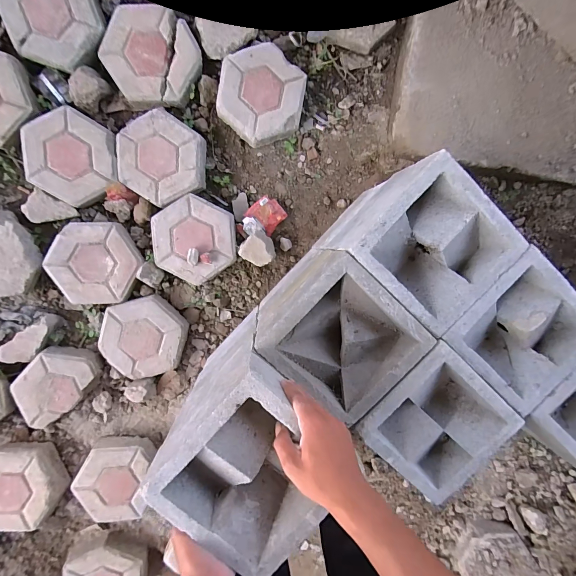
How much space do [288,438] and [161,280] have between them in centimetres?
56.7

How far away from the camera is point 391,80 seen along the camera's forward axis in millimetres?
811

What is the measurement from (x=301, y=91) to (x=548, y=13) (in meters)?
0.529

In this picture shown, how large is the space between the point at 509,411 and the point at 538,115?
2.197ft

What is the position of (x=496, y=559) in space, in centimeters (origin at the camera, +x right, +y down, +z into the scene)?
(61.1, 79.5, 93.6)

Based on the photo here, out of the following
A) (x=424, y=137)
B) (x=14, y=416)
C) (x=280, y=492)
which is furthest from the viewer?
(x=14, y=416)

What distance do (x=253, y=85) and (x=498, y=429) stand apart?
85.3cm

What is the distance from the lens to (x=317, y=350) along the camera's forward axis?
0.514 meters

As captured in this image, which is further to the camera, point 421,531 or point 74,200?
point 421,531

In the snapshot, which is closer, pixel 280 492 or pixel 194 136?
pixel 280 492

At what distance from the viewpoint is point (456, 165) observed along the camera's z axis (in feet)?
1.482

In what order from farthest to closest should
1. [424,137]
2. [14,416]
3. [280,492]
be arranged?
[14,416] → [424,137] → [280,492]

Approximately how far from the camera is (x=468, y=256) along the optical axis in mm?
537

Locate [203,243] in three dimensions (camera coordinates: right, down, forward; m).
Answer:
(-0.208, -0.109, 0.788)

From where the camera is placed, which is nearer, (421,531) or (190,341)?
(190,341)

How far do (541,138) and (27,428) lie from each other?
56.62 inches

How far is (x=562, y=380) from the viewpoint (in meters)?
0.514

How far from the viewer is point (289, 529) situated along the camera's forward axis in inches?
15.98

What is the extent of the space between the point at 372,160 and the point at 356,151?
0.161 feet

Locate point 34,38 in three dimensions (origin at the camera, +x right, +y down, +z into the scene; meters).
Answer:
(-0.567, -0.560, 0.716)

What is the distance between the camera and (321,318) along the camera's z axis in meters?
0.506

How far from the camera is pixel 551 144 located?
2.425ft

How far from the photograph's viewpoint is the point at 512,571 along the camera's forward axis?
3.056 feet
